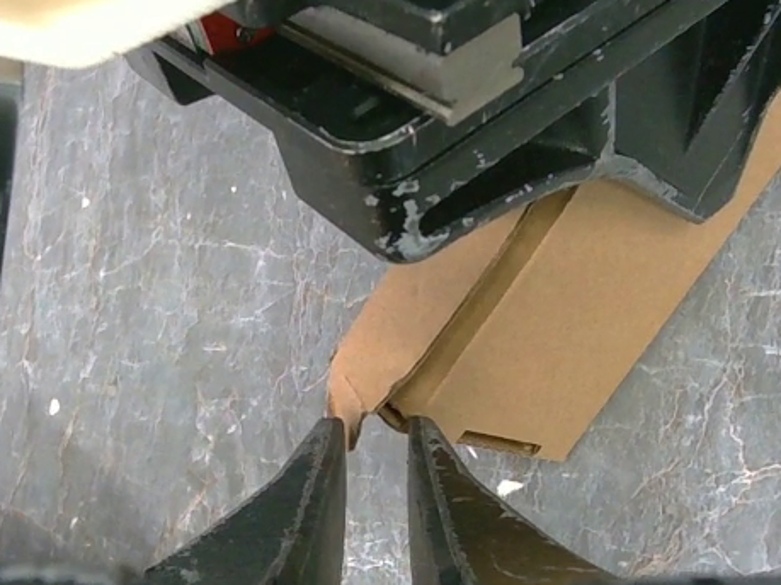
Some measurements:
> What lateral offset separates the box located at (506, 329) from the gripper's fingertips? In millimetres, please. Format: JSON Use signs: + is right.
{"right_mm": 26}
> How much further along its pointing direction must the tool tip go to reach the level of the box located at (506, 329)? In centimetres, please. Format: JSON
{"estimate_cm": 1.4}
